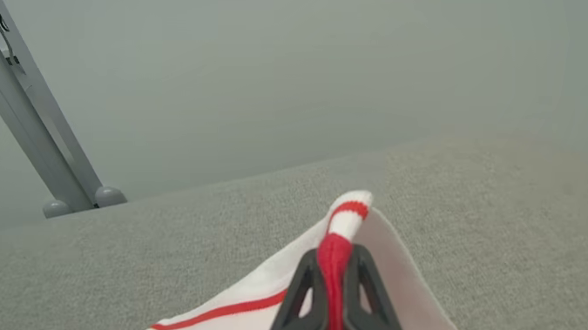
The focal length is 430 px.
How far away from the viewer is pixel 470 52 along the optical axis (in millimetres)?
564

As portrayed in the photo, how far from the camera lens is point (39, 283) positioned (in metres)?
0.272

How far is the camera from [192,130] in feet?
1.991

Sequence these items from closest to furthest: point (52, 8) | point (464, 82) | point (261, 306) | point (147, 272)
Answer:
point (261, 306), point (147, 272), point (52, 8), point (464, 82)

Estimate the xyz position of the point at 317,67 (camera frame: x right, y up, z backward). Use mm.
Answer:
(31, 123, -568)

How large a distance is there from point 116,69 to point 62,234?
0.290 meters

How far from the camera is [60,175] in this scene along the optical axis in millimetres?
632

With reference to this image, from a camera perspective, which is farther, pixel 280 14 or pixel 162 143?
pixel 162 143

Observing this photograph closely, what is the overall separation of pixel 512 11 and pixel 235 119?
0.379 metres

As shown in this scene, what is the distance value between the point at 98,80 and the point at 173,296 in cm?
41.7

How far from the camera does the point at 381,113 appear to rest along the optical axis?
1.974ft

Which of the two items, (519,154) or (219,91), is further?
(219,91)

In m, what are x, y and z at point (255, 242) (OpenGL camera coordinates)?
(-0.024, -0.048, -0.267)

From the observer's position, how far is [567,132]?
2.054ft

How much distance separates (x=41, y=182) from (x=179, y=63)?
267mm

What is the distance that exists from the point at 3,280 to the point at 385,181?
26.4 cm

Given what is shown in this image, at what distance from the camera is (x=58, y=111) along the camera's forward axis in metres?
0.589

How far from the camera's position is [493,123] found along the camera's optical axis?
61.4cm

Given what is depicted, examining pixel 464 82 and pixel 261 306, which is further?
pixel 464 82

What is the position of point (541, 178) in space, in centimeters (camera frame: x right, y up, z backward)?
(17.4, -0.8, -28.9)

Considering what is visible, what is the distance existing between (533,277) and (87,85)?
55.0 cm

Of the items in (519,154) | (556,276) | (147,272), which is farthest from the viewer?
(519,154)

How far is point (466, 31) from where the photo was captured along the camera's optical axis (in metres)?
0.550
